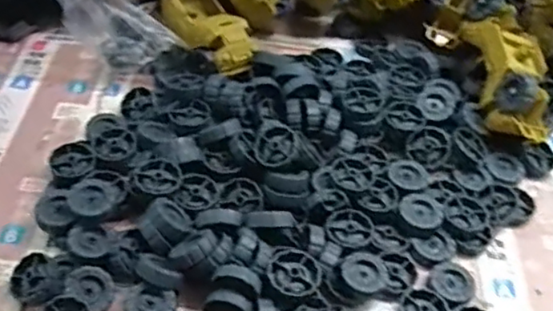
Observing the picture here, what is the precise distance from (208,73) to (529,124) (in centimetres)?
32.3

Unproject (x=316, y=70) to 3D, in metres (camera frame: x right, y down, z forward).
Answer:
(0.043, -0.091, 0.683)

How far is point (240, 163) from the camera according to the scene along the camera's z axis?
1.879ft

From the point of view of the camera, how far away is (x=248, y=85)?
2.072 ft

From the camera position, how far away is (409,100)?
25.76 inches

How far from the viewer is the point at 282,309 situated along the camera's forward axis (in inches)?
18.63

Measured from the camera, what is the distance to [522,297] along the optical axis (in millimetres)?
540

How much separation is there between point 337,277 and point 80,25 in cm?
38.6

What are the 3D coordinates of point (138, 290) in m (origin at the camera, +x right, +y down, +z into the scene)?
(-0.106, 0.104, 0.479)

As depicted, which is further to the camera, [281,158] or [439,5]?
[439,5]

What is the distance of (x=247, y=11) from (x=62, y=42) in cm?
22.1

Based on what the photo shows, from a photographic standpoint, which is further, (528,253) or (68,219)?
(528,253)

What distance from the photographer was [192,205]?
0.548 metres

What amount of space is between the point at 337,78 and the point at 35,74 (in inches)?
12.75

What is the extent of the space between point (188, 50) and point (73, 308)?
1.027 feet

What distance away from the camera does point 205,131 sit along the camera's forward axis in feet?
1.955

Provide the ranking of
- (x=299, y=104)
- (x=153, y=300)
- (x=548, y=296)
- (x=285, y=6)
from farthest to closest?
(x=285, y=6)
(x=299, y=104)
(x=548, y=296)
(x=153, y=300)

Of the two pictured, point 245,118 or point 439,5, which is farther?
point 439,5

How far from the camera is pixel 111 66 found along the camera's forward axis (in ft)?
2.159

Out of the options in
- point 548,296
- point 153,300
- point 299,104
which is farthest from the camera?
point 299,104

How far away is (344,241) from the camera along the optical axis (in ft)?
1.748

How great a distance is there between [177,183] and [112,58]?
0.180 metres

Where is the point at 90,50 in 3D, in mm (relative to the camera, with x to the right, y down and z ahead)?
(-214, -120, 727)
